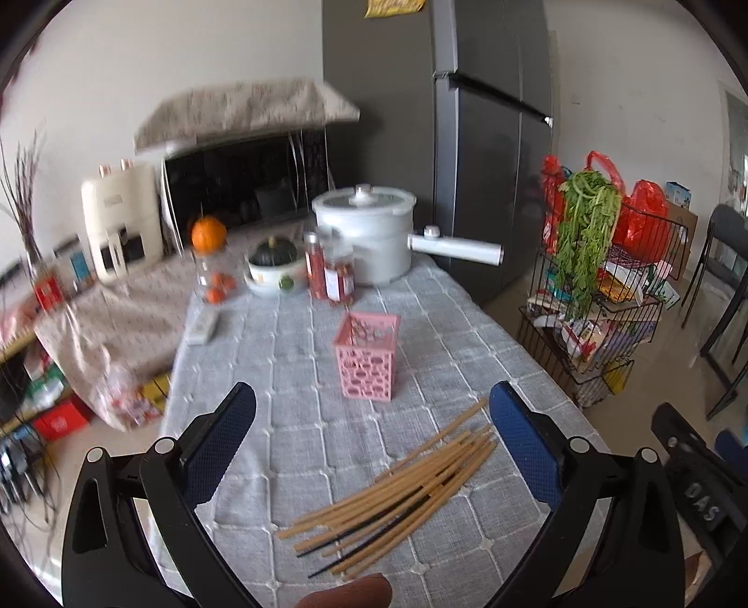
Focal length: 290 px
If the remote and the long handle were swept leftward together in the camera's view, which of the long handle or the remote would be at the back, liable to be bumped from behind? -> the long handle
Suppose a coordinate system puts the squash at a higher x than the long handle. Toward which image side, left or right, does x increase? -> left
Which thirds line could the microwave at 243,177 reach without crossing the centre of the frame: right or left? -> left
